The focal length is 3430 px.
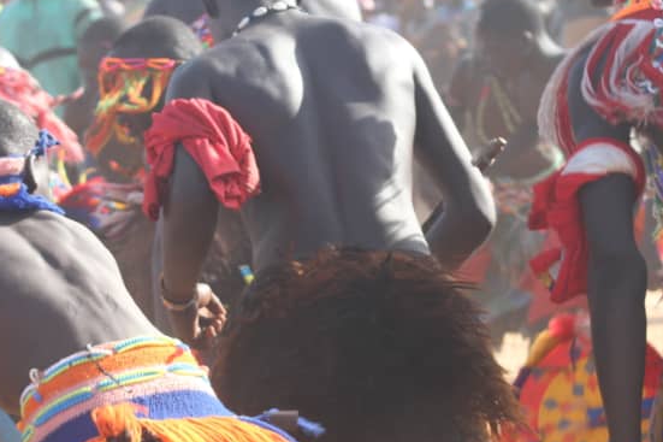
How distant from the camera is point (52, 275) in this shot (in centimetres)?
709

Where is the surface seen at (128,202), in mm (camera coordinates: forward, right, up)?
(11500, -681, 60)

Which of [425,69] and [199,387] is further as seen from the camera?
[425,69]

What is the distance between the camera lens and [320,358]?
7.22 meters

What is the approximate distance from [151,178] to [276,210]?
392mm

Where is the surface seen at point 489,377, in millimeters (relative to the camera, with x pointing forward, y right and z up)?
(7386, 340, -337)

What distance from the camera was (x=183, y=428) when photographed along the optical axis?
21.6 feet

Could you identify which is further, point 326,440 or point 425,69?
point 425,69

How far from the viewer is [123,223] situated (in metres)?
11.2

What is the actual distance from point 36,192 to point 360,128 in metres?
0.93

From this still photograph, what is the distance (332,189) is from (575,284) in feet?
3.49

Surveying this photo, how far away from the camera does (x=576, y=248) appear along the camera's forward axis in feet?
23.0

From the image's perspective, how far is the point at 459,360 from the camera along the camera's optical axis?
734 cm

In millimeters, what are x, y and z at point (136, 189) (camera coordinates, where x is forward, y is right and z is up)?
(11711, -664, 107)

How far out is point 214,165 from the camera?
771 cm

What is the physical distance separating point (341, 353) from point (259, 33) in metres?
1.48

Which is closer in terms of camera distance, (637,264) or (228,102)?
(637,264)

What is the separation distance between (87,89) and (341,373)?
8921mm

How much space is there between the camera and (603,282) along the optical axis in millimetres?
6784

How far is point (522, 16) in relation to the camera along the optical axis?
16534 mm

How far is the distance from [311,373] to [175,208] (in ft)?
3.33
